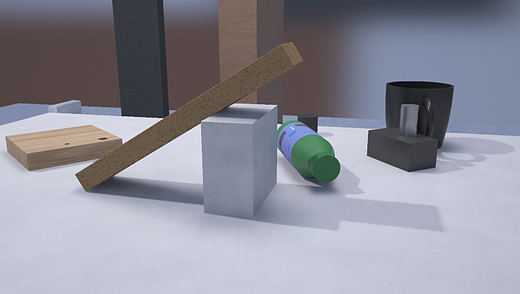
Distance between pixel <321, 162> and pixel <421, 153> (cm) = 14.9 cm
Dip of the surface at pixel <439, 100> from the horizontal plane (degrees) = 88°
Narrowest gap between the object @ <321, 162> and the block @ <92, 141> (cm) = 20.7 cm
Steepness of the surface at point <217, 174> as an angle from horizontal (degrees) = 90°
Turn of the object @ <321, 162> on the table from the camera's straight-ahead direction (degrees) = 11°
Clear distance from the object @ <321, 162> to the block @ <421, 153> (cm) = 7.3 cm
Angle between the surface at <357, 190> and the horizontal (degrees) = 0°
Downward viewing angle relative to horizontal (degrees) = 15°
